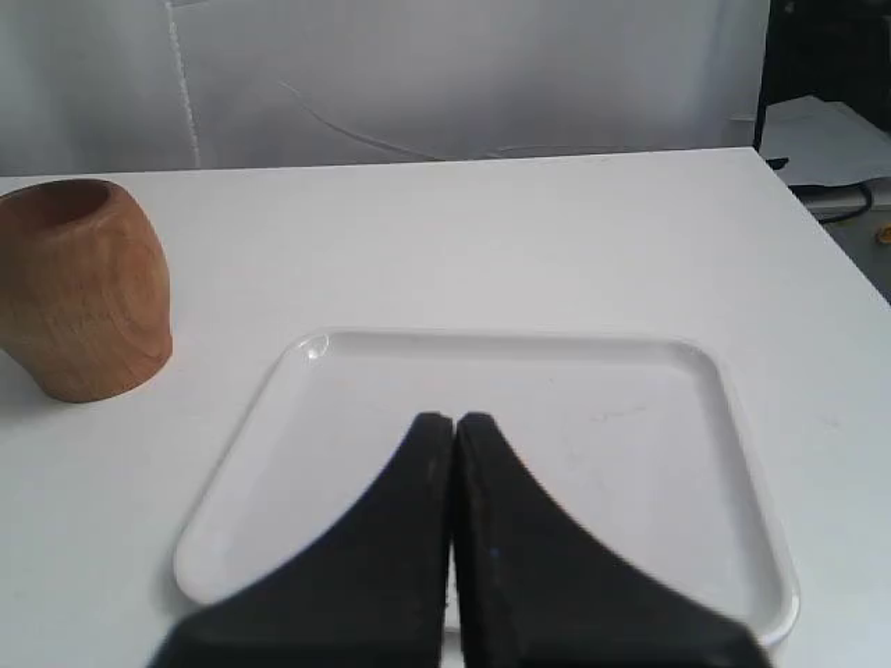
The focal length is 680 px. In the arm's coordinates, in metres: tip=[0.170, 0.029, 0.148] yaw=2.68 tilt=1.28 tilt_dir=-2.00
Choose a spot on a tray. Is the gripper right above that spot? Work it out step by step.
Tray: pixel (668, 461)
Where the gripper would land: below the picture
Gap right in the picture ~ 0.104 m
Gap up in the picture ~ 0.160 m
Picture right, in the arm's axes = (cos(yaw), sin(yaw)) = (cos(2.68), sin(2.68)) = (-0.895, 0.445)
Picture up, in the arm's axes = (-sin(yaw), cos(yaw)) = (-0.445, -0.895)
Move = gap right * picture right + gap up * picture up = 0.104 * (-0.895, 0.445) + 0.160 * (-0.445, -0.895) = (-0.164, -0.097) m
New position = tip + move = (0.170, 0.029) + (-0.164, -0.097) = (0.006, -0.068) m
Distance to move = sqrt((-0.164)**2 + (-0.097)**2) = 0.191 m
Lined up (within 0.02 m)? 0.191 >= 0.02, so no
